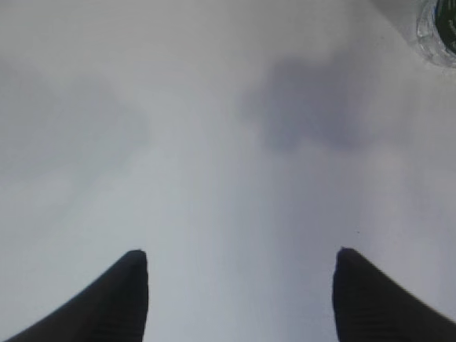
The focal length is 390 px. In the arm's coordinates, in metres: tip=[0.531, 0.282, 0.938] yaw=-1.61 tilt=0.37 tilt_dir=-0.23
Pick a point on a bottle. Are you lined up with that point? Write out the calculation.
Bottle: at (450, 25)
Going straight down, the gripper lands at: (221, 218)
Error right in the image: about 0.145 m
Error up in the image: about 0.128 m
Image right, in the arm's axes = (cos(yaw), sin(yaw)) = (cos(-1.61), sin(-1.61)) = (-0.039, -0.999)
Image up, in the arm's axes = (-sin(yaw), cos(yaw)) = (0.999, -0.039)
Move = error right * image right + error up * image up = 0.145 * (-0.039, -0.999) + 0.128 * (0.999, -0.039) = (0.122, -0.150) m
Goal = tip + move = (0.531, 0.282) + (0.122, -0.150) = (0.653, 0.132) m
Length of the move = sqrt(0.122^2 + (-0.150)^2) = 0.193 m
Lined up (within 0.02 m)? 0.193 >= 0.02, so no
